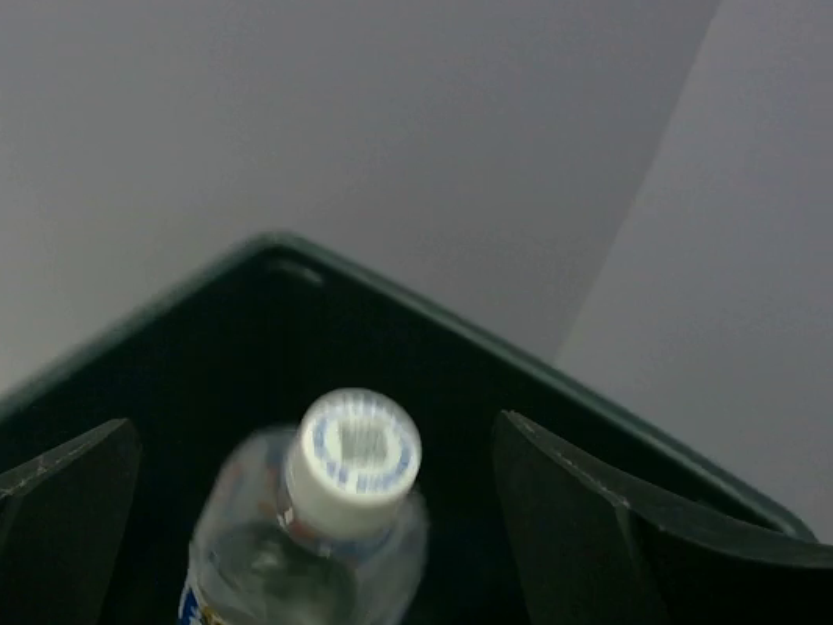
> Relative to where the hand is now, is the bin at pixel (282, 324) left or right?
Left
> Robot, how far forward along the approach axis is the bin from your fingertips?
Around 19 centimeters
